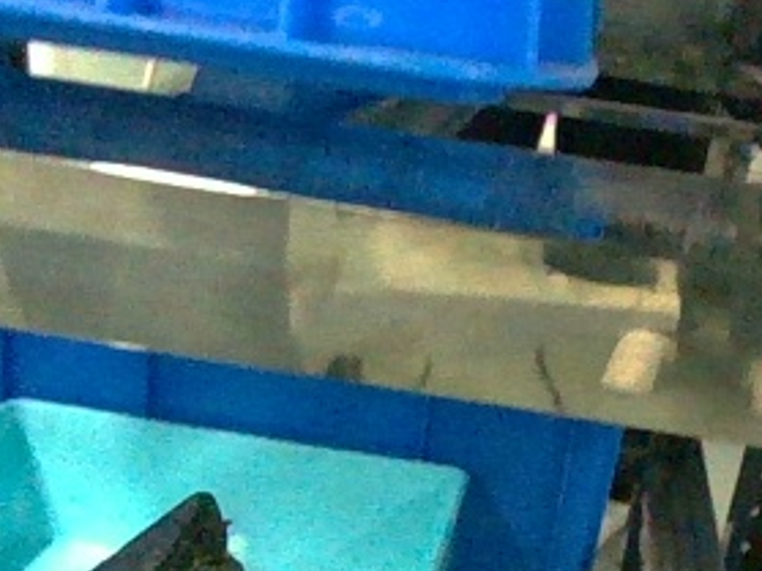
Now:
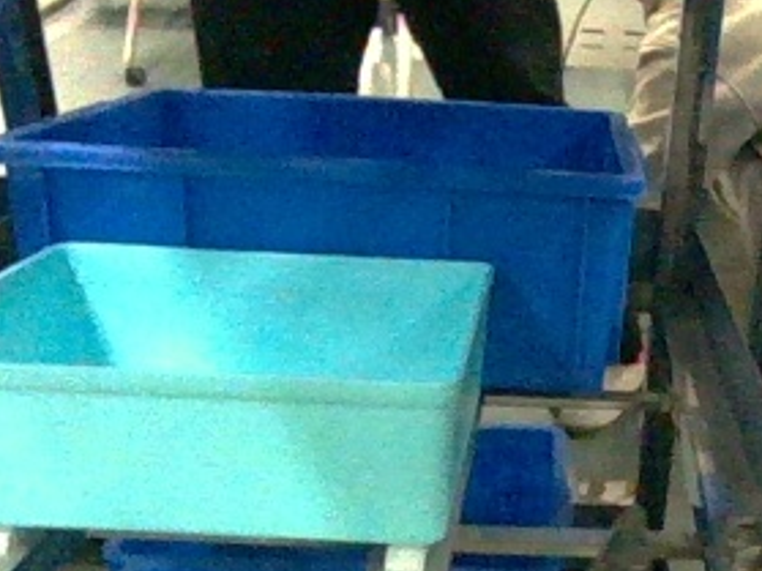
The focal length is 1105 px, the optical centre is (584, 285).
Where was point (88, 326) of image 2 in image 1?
[34, 501]
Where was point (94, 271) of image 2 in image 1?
[45, 436]
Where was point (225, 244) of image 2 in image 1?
[186, 418]
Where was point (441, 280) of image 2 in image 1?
[412, 480]
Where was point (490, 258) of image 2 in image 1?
[467, 463]
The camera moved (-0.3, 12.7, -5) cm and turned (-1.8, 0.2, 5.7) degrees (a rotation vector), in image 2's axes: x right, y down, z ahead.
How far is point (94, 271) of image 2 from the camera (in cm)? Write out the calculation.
Same point in image 1: (45, 436)
Lens distortion: small
With the camera's turn undone = (45, 436) rotated by (1.8, -0.2, -5.7) degrees = (59, 454)
Parallax in y = 454 - 271 = 183 px
Pixels from centre = 454 - 285 = 169 px
Depth = (focal length × move down - pixels from centre × move ahead) / parallax = (1105 × 12.7 - 169 × (-5)) / 183 = (14033.5 - (-845)) / 183 = 14878.5 / 183 = 81.3 cm
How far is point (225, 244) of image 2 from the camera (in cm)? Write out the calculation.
Same point in image 1: (186, 418)
Lens distortion: small
With the camera's turn undone = (186, 418) rotated by (1.8, -0.2, -5.7) degrees = (197, 422)
Parallax in y = 422 - 244 = 178 px
Pixels from centre = 422 - 285 = 137 px
Depth = (focal length × move down - pixels from centre × move ahead) / parallax = (1105 × 12.7 - 137 × (-5)) / 178 = (14033.5 - (-685)) / 178 = 14718.5 / 178 = 82.7 cm
